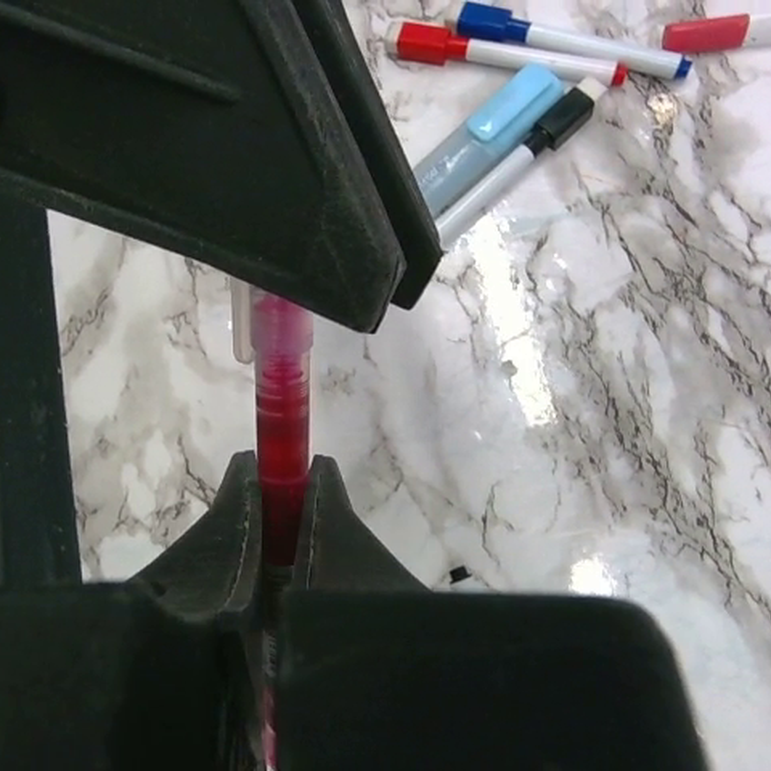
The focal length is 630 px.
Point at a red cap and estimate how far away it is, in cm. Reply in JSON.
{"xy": [412, 40], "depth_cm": 29.8}
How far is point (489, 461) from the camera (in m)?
0.265
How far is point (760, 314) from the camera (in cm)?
25.0
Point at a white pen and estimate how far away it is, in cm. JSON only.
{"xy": [572, 111], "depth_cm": 27.2}
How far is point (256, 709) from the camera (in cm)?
7.2
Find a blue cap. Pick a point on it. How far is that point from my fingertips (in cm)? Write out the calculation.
Where the fingertips would meet: at (291, 472), depth ≈ 14.9 cm
Blue cap: at (508, 116), depth ≈ 27.3 cm
Forward = object depth - fingertip depth = 27.3 - 14.9 = 12.4 cm
Right of the fingertips ≈ 8.9 cm
Down from the fingertips ≈ -13.8 cm
Total distance = sqrt(forward^2 + right^2 + down^2) = sqrt(12.4^2 + 8.9^2 + (-13.8)^2) = 20.6 cm
